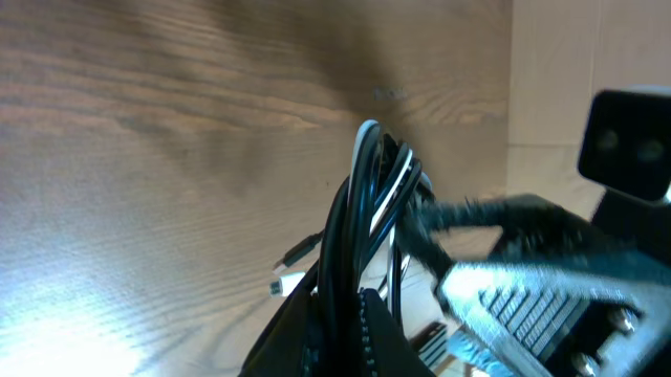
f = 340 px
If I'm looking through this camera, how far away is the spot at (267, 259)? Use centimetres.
36.8 cm
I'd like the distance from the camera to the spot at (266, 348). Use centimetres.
6.3 cm
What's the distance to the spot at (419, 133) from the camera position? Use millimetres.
563 mm
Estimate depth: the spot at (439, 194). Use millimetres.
630 mm
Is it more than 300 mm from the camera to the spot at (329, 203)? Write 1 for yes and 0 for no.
1
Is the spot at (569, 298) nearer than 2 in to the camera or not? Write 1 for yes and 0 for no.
0
